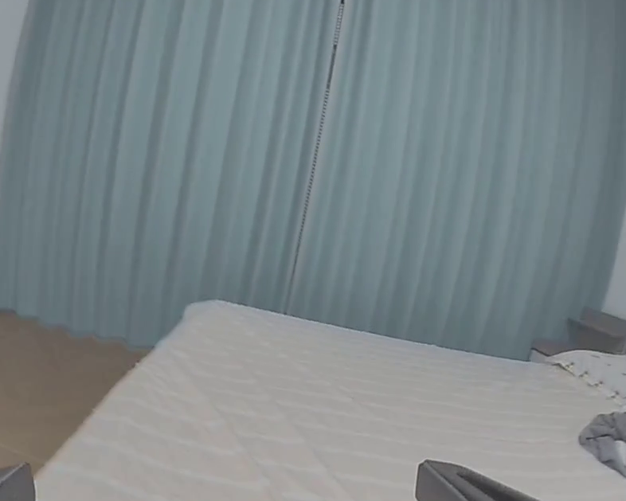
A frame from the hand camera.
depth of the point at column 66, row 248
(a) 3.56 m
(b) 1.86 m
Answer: b
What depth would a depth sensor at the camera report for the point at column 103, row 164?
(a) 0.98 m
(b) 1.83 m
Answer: b
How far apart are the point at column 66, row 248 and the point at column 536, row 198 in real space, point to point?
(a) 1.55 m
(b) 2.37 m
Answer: b
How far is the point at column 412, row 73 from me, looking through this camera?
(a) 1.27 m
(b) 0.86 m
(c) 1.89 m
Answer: c
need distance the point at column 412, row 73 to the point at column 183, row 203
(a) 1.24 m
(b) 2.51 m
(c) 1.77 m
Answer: a
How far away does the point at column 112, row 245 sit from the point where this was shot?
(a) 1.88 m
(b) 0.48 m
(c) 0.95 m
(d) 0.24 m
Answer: a
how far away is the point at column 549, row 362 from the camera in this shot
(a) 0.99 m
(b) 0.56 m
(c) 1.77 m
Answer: c
